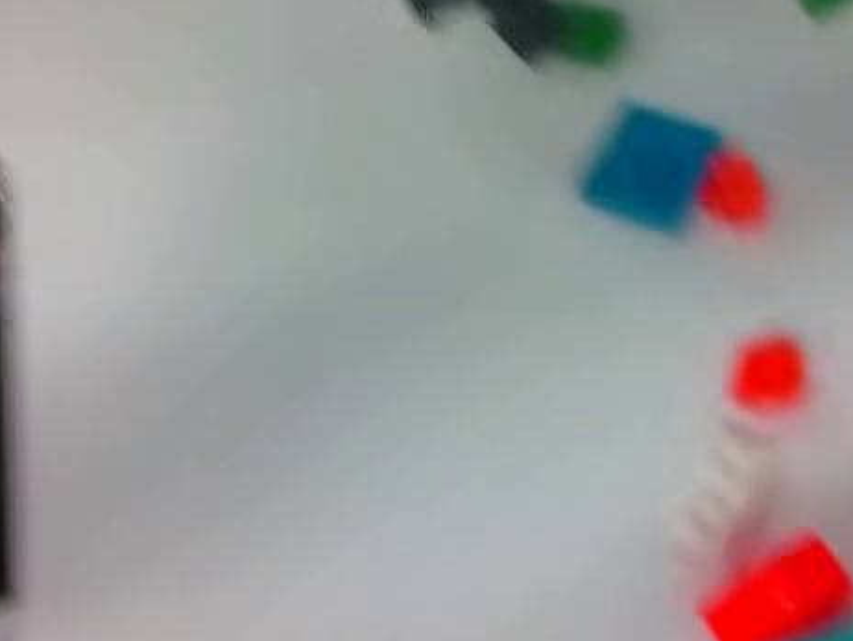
Input: If the blue block located at (643, 180) is towed to the left on screen, is it being pulled toward the larger red block located at (800, 590)?
Output: no
Input: Suppose the blue block located at (643, 180) was accidentally set down in the larger red block located at (800, 590)'s spot. To return it, should it go left or right in this view?
Output: left
